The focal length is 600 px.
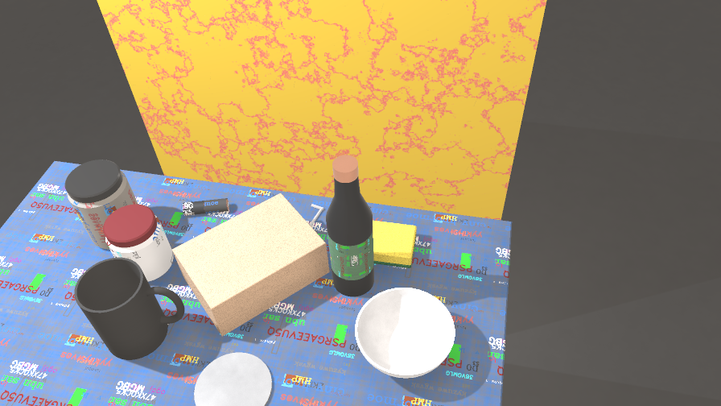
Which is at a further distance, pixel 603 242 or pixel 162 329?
pixel 603 242

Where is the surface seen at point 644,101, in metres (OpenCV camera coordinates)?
(1.173, -0.420, 2.478)

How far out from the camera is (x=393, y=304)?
0.810 meters

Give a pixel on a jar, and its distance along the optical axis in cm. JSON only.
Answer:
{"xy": [97, 195], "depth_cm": 84.0}

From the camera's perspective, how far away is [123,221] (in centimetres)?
83.4

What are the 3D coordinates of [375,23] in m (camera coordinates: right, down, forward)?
(0.026, -0.314, 1.054)

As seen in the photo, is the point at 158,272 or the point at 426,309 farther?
the point at 158,272

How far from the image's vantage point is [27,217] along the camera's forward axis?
97.6cm

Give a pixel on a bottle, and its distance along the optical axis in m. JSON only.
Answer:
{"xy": [350, 231], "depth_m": 0.747}

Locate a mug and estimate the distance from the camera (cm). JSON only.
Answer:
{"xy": [131, 319], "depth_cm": 74.0}

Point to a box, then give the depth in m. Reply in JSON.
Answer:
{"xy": [252, 262], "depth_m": 0.812}

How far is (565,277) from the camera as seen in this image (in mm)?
1898

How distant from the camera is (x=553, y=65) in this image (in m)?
2.668

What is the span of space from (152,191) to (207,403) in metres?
0.406

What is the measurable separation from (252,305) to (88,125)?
6.576ft

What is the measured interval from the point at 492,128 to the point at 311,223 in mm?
440

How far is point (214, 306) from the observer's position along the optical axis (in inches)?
30.16

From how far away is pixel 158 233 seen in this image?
0.842 m

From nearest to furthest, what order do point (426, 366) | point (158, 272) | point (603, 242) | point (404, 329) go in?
point (426, 366)
point (404, 329)
point (158, 272)
point (603, 242)

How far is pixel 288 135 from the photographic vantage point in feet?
4.257

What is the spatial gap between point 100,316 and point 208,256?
158 mm
